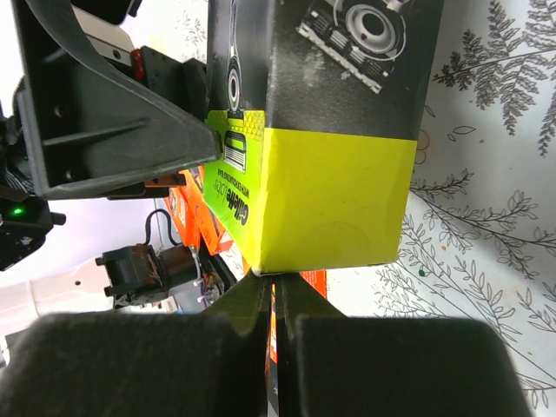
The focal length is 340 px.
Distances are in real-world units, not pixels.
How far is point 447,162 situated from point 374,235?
0.066m

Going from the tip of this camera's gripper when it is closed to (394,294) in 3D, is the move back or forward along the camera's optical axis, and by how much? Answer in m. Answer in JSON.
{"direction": "forward", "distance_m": 0.053}

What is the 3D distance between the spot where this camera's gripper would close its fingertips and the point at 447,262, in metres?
0.086

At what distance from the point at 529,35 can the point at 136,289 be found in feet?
1.618

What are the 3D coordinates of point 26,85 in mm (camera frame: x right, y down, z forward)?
(-108, -55, 145)

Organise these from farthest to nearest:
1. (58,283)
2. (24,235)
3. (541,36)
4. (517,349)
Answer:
(58,283) > (24,235) > (517,349) > (541,36)

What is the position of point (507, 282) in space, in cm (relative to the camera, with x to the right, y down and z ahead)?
(9.7, 3.0, 14.3)

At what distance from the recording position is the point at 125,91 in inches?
5.72

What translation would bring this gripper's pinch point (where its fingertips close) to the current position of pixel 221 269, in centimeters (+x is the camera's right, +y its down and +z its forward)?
(-8.2, 6.4, 34.7)

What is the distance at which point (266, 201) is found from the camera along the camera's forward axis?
99 mm

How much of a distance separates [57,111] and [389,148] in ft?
0.473

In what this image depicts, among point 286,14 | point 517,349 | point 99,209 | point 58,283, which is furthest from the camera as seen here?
point 99,209

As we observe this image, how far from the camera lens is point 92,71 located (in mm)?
148

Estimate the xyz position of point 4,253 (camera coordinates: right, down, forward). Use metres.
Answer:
(-0.216, 0.032, 0.267)

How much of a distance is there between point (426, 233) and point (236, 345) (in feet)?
0.502

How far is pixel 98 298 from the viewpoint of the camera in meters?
0.455

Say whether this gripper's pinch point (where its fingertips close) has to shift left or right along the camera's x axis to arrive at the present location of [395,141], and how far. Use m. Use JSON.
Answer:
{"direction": "right", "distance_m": 0.038}

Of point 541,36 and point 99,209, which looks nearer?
point 541,36

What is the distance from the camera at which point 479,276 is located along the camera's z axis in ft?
0.502

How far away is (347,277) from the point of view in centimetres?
23.7

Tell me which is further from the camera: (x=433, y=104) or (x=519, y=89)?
(x=433, y=104)

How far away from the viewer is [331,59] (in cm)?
9.4

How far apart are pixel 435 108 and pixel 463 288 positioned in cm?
8.5

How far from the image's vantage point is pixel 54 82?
0.152m

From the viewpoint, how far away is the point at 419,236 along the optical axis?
17.6cm

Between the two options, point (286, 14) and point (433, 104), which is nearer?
point (286, 14)

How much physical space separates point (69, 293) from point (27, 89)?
14.76 inches
